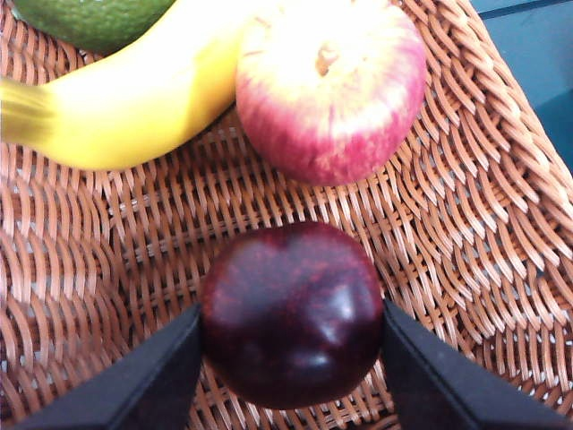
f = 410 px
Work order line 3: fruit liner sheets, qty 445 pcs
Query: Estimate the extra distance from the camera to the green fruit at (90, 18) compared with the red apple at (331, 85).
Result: ~37 mm
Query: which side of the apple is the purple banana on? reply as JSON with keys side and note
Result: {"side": "left", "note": "the banana is yellow, not purple"}
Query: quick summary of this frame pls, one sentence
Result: A close view from above of a brown wicker basket with several pieces of fruit in it, and dark gripper fingers at the bottom edge.
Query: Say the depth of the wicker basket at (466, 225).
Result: ~162 mm
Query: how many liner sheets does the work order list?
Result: 445 pcs
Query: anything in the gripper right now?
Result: Yes, a shiny dark purplish-red round fruit is between its two fingers.
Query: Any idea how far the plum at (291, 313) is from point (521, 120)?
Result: ~106 mm
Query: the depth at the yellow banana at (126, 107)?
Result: ~138 mm
